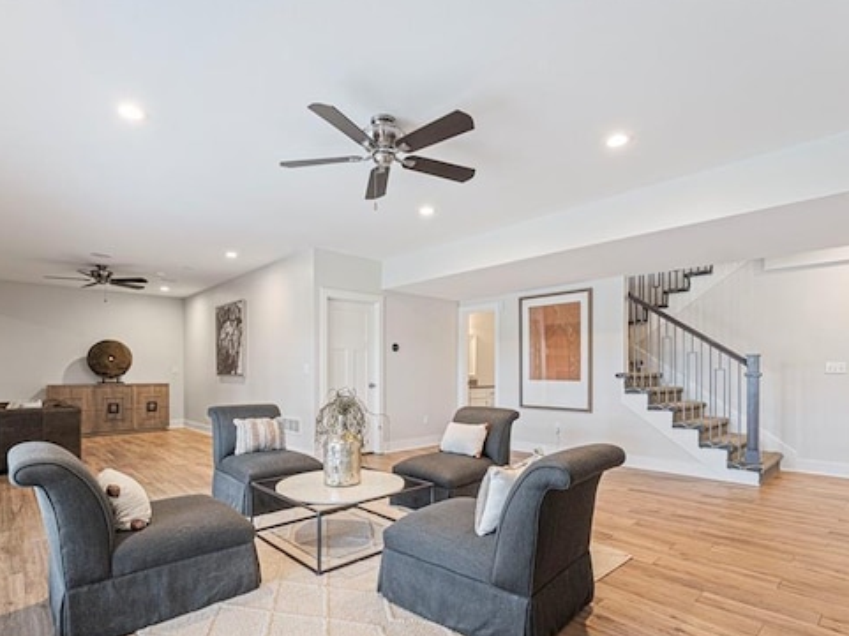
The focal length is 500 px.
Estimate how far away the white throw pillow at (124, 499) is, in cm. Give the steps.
Edge pixels: (111, 468), (138, 529)
True span ≈ 32.6 cm
Span in the image = sqrt((138 - 111)^2 + (529 - 468)^2) = 67 px
Depth = focal length * true span / span in the image = 500 * 32.6 / 67 = 243.3 cm
